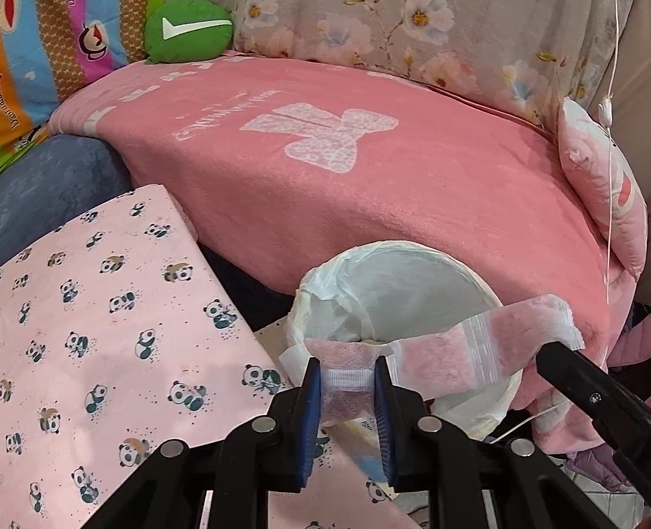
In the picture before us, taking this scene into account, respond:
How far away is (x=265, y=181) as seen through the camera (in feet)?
1.350

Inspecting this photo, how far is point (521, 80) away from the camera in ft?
2.046

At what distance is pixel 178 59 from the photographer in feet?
2.751

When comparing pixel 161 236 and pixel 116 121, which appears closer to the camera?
pixel 161 236

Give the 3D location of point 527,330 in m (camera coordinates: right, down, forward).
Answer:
(0.095, 0.029, 0.119)

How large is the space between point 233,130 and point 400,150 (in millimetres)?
276

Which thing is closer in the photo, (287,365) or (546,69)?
(287,365)

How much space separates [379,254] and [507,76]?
74.2 centimetres

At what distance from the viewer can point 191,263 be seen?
0.327 meters

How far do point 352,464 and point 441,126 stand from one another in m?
0.634

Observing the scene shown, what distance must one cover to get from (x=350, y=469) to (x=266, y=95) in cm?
68.3

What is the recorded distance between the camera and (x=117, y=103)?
57.2 cm

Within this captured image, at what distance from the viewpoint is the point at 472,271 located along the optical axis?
0.343m

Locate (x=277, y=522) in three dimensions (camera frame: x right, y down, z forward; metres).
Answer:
(-0.042, 0.192, 0.169)

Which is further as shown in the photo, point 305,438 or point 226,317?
point 226,317

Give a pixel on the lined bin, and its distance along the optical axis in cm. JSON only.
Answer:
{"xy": [483, 289], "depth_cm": 33.0}

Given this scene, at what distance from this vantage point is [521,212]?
410mm

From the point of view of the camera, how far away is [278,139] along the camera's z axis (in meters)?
0.440
